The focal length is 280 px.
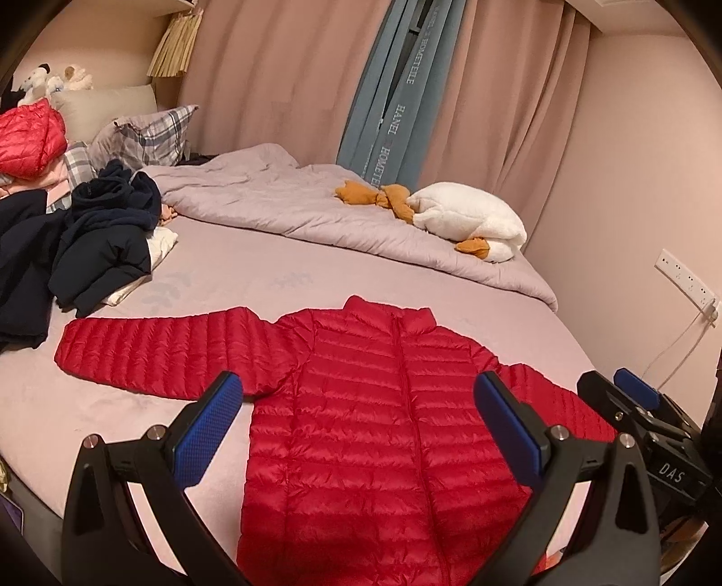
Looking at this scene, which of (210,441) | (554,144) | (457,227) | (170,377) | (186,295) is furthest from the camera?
(554,144)

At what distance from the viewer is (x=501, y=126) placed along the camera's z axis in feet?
3.88

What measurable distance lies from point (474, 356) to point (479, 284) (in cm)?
44.5

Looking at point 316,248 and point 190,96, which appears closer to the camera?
point 316,248

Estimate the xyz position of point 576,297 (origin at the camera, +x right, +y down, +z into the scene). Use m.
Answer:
(1.112, 0.018, 1.119)

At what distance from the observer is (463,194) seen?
90.7 centimetres

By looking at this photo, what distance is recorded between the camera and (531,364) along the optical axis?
1.890 feet

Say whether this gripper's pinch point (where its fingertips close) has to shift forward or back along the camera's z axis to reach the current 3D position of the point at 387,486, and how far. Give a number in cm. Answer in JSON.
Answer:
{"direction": "forward", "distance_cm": 13.7}

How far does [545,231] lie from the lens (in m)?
1.42

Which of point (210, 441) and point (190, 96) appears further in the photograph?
point (190, 96)

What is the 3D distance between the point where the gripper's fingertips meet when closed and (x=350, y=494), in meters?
0.22

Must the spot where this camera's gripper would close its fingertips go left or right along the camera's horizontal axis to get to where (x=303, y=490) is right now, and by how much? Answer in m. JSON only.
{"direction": "left", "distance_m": 0.063}

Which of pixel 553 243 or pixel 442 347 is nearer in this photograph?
pixel 442 347

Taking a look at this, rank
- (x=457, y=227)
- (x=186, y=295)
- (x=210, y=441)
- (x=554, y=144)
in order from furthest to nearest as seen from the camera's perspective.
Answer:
(x=554, y=144), (x=457, y=227), (x=186, y=295), (x=210, y=441)

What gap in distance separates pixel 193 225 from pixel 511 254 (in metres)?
1.12

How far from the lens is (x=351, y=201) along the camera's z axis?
102.7cm

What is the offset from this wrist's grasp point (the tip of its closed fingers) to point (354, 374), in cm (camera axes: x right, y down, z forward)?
(-1.0, 8.3, 26.2)

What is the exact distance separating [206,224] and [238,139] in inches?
32.54

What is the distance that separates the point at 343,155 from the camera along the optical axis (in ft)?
4.35

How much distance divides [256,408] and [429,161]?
1.43 meters

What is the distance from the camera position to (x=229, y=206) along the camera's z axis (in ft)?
2.45

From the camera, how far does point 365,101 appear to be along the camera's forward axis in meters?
1.14

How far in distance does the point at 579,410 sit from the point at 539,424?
58.6cm

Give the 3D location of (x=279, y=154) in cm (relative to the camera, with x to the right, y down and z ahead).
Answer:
(-42.6, -72.4, 127.0)

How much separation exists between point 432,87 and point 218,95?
44.59 inches

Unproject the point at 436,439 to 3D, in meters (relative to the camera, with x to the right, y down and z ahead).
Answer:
(0.104, 0.202, 0.337)

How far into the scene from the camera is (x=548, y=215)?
1390 millimetres
